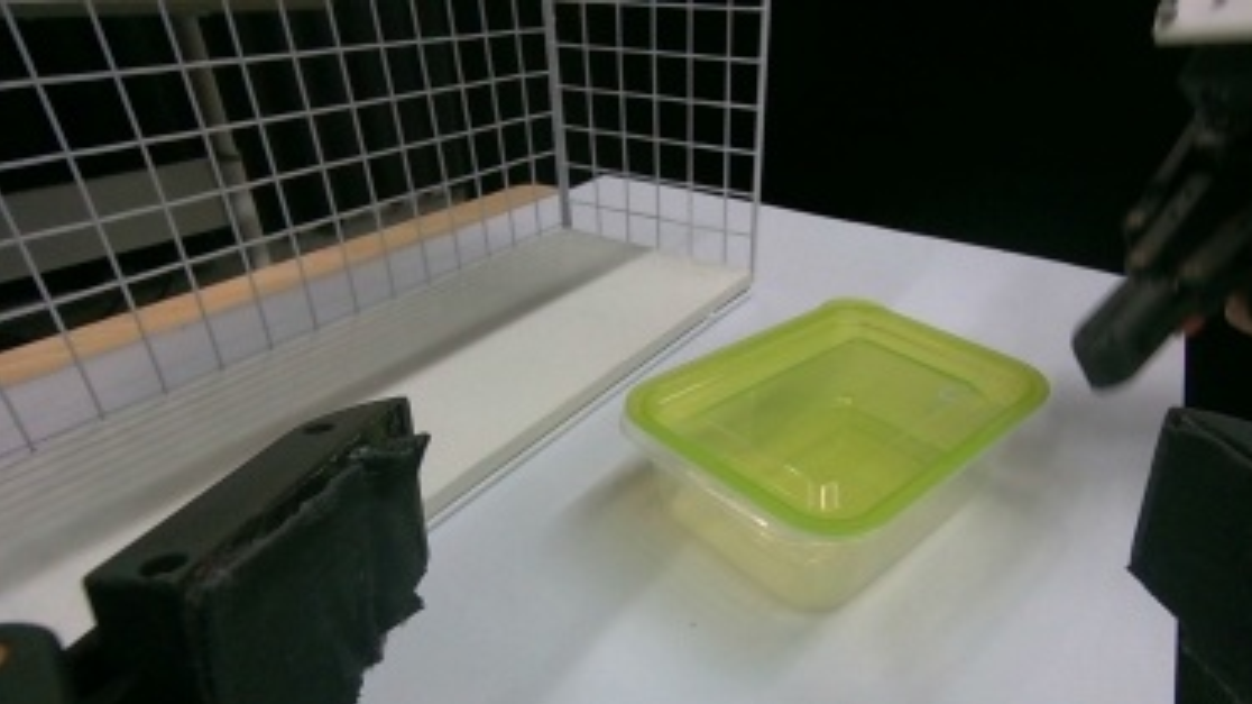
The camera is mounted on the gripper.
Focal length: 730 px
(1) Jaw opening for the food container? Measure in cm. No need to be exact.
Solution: 11 centimetres wide.
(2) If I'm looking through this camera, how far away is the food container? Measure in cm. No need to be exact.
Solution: Maybe 34 centimetres.
